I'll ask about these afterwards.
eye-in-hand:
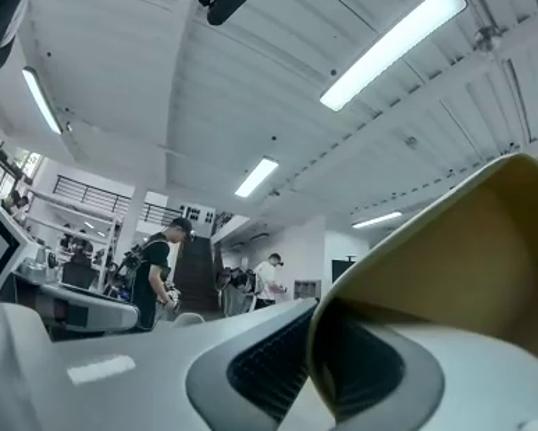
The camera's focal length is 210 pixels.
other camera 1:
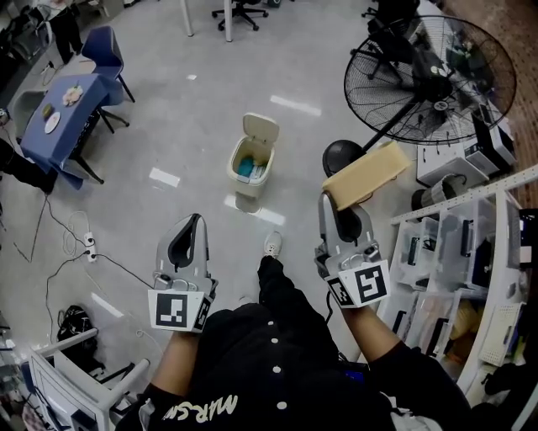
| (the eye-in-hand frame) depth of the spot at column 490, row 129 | 1.5m |
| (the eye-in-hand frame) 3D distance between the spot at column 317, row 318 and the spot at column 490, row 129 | 3.1m |
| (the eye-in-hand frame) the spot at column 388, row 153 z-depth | 2.4m |
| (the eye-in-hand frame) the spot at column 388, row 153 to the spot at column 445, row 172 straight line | 1.2m |
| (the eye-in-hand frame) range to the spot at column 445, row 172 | 2.5m |
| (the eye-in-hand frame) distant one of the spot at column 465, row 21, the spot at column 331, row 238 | the spot at column 331, row 238 |
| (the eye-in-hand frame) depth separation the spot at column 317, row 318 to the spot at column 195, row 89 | 1.9m |
